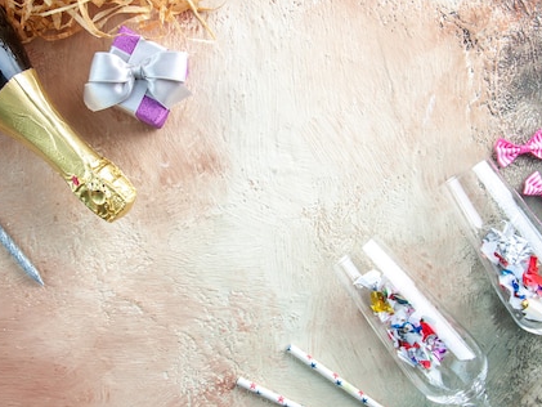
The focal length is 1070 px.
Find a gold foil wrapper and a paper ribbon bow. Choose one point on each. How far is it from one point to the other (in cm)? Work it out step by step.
Gold foil wrapper: pixel (59, 146), depth ≈ 77.4 cm
Paper ribbon bow: pixel (128, 74), depth ≈ 81.4 cm
Offset across the image ≈ 7.3 cm
Depth offset = 81.4 - 77.4 = 4.0 cm
Total distance = √(offset across the image² + depth offset²) = √(7.3² + 4.0²) = 8.3 cm
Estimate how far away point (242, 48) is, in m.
0.863
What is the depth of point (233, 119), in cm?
86.4
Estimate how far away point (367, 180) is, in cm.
86.5
